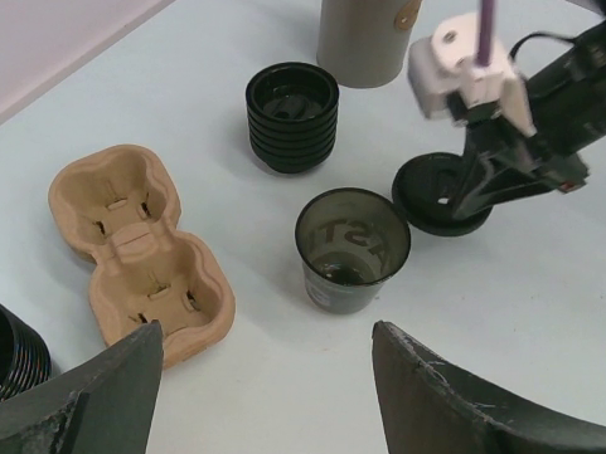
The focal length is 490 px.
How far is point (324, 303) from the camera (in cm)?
43.0
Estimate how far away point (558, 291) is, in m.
0.456
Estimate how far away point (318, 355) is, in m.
0.430
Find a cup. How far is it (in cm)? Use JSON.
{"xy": [352, 235], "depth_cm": 42.5}
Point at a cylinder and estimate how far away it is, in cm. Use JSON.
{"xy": [369, 13], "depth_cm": 49.5}
